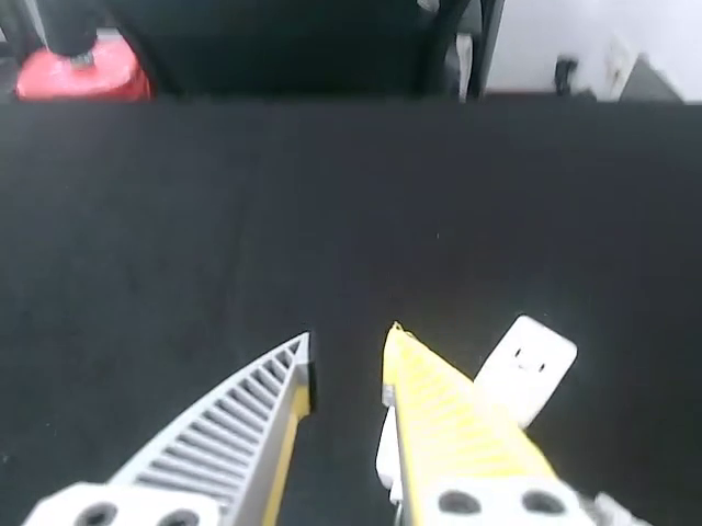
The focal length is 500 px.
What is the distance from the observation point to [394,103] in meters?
0.423

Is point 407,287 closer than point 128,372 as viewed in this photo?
No

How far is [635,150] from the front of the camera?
14.93 inches

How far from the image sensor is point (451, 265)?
298mm

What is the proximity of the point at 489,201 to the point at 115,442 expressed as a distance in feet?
0.858

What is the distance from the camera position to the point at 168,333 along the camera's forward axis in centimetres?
26.5

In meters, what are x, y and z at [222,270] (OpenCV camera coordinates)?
(-0.071, 0.007, 0.295)

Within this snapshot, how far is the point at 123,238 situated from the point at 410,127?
0.750 feet

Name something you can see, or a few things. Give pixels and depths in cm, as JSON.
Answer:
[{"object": "white socket block", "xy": [527, 367], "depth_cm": 22.8}]

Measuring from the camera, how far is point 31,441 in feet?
0.745

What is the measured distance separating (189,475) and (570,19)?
1.283 metres

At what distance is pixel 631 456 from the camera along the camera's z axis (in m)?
0.223

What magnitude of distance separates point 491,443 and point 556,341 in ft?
0.540

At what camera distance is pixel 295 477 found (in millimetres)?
216

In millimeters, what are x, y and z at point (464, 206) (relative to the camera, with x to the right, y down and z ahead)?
(82, -34, 335)

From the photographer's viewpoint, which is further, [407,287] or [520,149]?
[520,149]

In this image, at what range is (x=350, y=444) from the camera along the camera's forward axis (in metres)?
0.226

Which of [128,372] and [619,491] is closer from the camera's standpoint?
[619,491]
